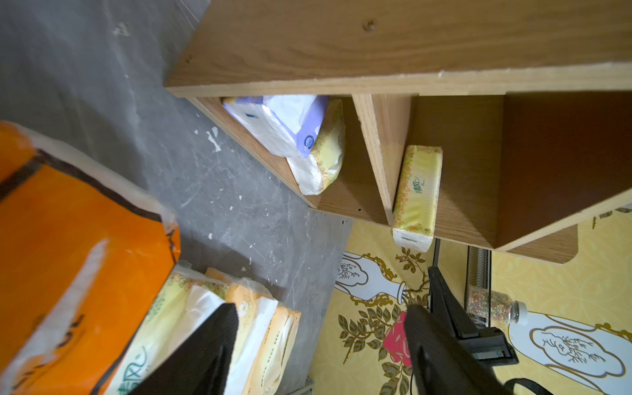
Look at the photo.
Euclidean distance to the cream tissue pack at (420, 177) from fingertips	0.261 m
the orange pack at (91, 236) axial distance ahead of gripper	0.016 m
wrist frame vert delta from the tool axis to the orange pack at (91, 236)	0.028 m up
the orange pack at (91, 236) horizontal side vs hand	left
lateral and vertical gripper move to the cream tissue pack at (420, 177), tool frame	0.141 m right / 0.033 m down
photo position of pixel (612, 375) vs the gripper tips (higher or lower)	lower
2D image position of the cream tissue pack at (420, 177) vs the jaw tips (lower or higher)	higher
